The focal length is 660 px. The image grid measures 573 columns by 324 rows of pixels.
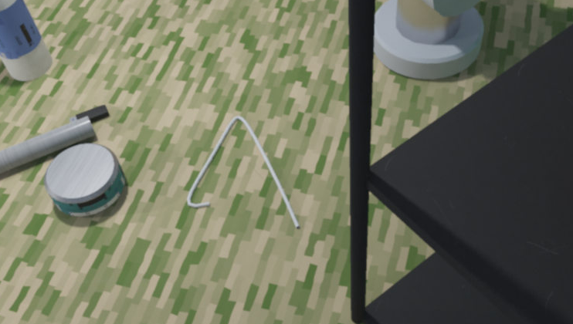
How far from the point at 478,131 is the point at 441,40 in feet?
1.224

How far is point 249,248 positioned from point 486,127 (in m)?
0.316

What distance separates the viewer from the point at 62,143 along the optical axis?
31.22 inches

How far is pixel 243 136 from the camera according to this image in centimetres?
79.6

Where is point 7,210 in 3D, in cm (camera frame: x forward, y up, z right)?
(75.7, -5.7, -32.3)

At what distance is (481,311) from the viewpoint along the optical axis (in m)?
0.624

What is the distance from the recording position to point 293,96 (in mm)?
830

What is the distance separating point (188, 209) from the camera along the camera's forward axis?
2.419 ft

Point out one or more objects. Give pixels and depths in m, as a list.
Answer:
- plug (93, 114): 0.828 m
- can (84, 180): 0.730 m

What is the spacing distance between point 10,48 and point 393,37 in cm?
49.0

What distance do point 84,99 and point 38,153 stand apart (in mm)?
106

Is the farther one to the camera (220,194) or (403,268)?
(220,194)

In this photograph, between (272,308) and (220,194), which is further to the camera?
(220,194)

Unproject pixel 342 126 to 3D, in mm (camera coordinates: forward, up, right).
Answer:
(793, 42, 68)

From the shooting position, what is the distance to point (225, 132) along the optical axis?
798mm

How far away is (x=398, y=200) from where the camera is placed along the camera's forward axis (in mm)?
438

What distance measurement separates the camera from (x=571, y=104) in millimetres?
477

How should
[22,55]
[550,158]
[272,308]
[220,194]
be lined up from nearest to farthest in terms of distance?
[550,158]
[272,308]
[220,194]
[22,55]
